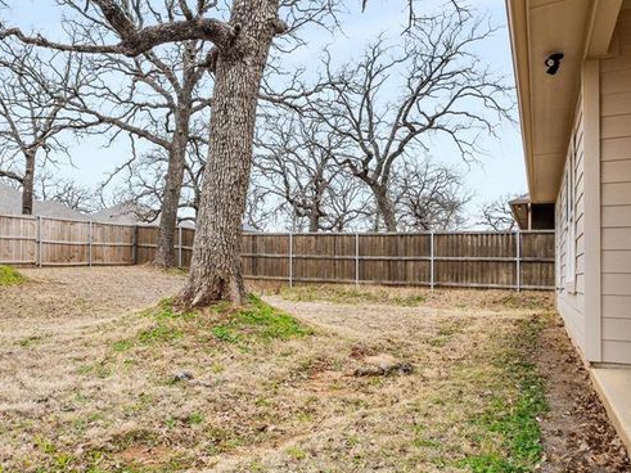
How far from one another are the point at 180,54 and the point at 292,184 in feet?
28.4

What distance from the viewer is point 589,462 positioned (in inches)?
100

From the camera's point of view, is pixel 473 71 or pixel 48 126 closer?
pixel 48 126

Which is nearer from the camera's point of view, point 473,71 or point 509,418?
point 509,418

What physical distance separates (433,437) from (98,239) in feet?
45.5

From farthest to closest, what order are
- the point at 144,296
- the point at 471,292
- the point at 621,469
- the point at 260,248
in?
the point at 260,248 → the point at 471,292 → the point at 144,296 → the point at 621,469

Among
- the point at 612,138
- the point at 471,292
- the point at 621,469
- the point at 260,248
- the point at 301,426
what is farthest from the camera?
the point at 260,248

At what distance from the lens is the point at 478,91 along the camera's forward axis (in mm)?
17472

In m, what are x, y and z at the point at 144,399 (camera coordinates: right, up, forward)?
(-1.15, -1.09, 3.31)

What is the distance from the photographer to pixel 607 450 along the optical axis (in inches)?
104

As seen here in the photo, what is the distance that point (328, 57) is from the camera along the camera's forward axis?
56.4 feet

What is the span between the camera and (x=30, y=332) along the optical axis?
17.0 ft

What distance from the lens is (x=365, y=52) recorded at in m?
19.4

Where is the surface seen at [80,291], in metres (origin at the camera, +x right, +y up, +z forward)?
(-4.30, -1.00, 8.99)

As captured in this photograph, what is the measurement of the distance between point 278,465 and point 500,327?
5.77 m

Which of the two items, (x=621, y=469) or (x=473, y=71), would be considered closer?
(x=621, y=469)

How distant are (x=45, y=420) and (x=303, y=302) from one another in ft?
26.8

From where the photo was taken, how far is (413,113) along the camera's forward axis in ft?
59.6

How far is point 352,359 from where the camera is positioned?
15.6ft

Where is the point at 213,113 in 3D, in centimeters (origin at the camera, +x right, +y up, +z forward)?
(-108, 128, 545)

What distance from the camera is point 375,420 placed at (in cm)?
305

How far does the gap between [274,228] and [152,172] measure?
9.18 metres

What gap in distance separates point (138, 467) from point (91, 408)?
91 cm
